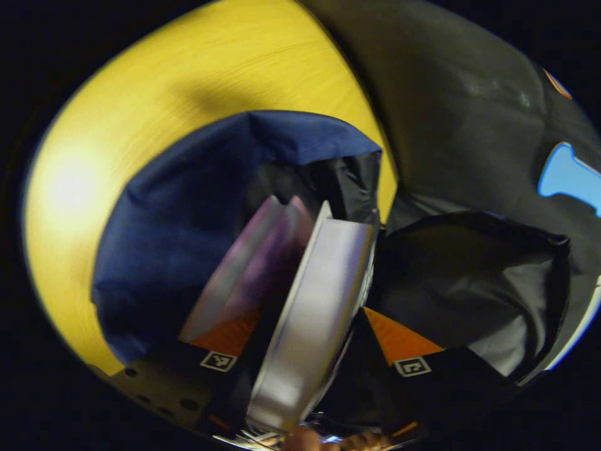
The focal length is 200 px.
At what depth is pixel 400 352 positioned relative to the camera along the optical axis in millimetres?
65

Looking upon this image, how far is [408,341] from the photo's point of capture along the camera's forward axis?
75 mm

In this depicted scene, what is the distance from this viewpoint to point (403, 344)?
7.3 cm

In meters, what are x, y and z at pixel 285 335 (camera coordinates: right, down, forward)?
(-0.009, 0.064, 0.089)

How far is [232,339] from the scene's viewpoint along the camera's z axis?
87mm

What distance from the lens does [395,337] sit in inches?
3.17

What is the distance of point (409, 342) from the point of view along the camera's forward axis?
0.239 ft

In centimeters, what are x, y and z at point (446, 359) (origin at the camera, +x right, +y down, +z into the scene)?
(5.9, 6.5, 4.9)

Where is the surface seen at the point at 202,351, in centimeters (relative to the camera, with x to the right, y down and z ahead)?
(-4.9, 6.6, 6.9)

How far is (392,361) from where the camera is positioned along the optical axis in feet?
0.195

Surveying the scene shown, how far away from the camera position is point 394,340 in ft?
0.257

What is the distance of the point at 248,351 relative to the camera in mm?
79
